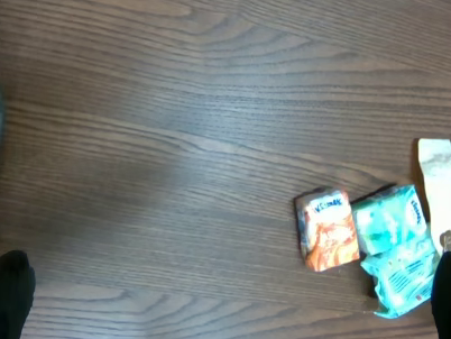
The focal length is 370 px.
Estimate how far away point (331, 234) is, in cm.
36.3
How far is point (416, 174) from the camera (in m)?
0.415
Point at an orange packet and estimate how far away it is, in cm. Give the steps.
Position in the image: (325, 223)
Edge pixels: (319, 191), (332, 266)
Span in the image = √((332 − 319)² + (266 − 191)²) = 76 px
Actual span ≈ 7.7 cm
Distance = focal length × actual span ÷ span in the image = 370 × 7.7 ÷ 76 = 37.5 cm
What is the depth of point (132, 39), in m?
0.349
